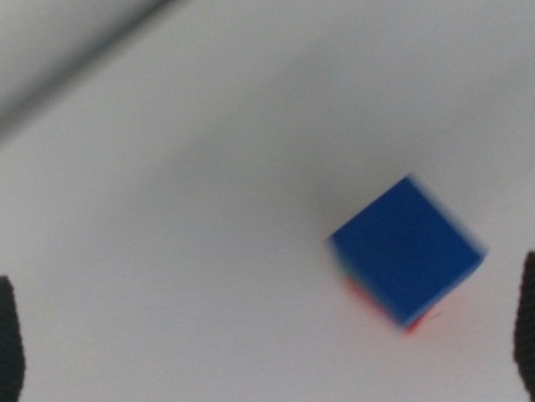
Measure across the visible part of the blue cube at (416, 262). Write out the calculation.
Physical size ≈ 5.2 cm
Edges: (363, 210), (447, 293)
Size in pixels = √((447 − 363)² + (293 − 210)²) = 118 px
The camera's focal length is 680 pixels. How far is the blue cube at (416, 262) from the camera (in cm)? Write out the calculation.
Distance from the camera = focal length × physical size ÷ size in pixels = 680 × 5.2 ÷ 118 = 30.0 cm
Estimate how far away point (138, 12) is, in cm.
61.8
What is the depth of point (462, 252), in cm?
30.4
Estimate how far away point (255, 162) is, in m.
0.500
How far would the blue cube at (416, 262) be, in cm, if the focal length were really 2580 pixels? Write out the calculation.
Distance from the camera = focal length × physical size ÷ size in pixels = 2580 × 5.2 ÷ 118 = 113.7 cm
